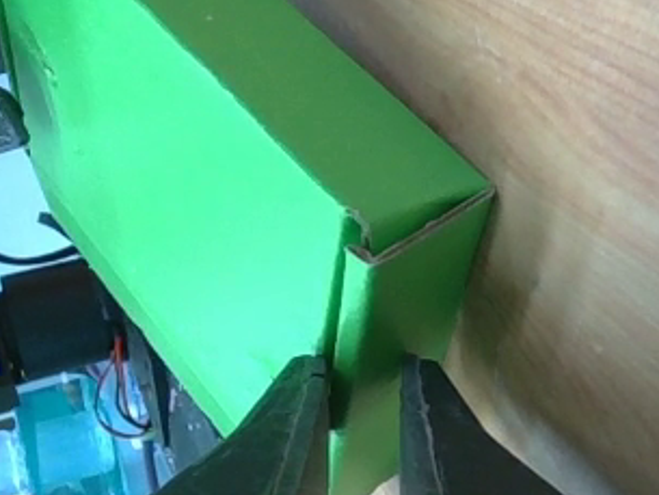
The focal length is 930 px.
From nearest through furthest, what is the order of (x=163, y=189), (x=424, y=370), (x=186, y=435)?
(x=424, y=370) → (x=163, y=189) → (x=186, y=435)

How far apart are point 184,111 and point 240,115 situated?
0.019 m

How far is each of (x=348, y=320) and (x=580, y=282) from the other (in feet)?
0.109

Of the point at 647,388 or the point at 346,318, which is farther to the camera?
the point at 346,318

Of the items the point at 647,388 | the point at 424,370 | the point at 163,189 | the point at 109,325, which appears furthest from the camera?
the point at 109,325

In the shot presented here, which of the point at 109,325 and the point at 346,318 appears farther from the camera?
the point at 109,325

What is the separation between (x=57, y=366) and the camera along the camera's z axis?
1.714ft

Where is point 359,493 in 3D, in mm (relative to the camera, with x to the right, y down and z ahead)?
(6, 44, 166)

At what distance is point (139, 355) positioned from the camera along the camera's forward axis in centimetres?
50.4

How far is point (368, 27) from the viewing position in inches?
6.22

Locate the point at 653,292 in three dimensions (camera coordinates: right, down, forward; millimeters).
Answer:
(37, 5, 104)

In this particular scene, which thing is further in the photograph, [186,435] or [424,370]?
[186,435]

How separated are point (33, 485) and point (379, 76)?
2.711ft

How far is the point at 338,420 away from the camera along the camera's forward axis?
0.480 ft

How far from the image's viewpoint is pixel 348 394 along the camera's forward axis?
14.1 centimetres

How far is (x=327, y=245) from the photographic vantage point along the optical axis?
0.129 meters

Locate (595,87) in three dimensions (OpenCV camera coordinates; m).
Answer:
(0.030, -0.018, 0.105)

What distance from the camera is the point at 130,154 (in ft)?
0.594

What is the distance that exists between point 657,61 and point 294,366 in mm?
66

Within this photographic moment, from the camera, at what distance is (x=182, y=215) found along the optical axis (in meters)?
0.170

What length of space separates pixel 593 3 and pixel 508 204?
34 millimetres

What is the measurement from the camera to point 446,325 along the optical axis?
0.482ft

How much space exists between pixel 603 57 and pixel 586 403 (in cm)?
4.6
